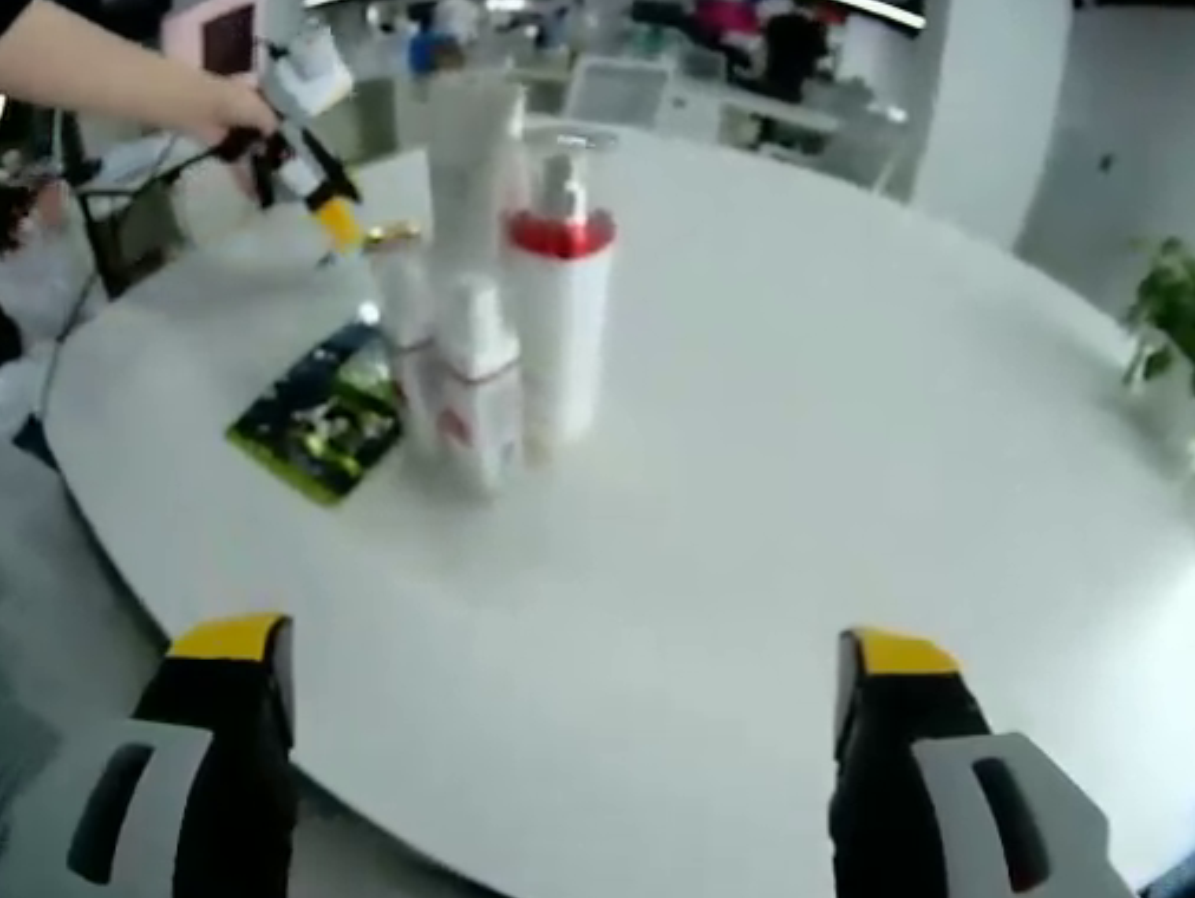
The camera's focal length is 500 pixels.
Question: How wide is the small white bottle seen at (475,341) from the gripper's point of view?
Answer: 3.2 cm

